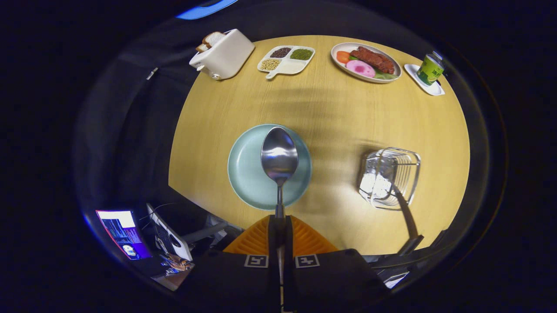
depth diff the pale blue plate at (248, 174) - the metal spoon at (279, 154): 0.201 m
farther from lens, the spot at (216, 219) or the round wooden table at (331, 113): the spot at (216, 219)
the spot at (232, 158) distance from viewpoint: 0.337 m
